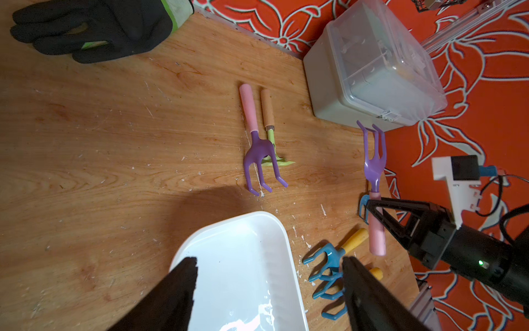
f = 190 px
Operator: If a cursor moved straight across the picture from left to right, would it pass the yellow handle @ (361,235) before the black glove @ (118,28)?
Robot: No
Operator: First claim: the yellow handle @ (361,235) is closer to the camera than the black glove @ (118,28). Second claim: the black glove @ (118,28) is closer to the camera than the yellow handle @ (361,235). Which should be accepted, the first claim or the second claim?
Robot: The second claim
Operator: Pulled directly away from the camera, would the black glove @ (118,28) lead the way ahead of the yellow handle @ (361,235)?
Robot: No
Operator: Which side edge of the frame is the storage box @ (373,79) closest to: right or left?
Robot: Right
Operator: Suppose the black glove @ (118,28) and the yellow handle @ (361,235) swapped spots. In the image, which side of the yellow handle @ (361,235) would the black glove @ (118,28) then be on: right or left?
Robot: Right
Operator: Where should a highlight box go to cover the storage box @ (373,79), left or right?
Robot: Right
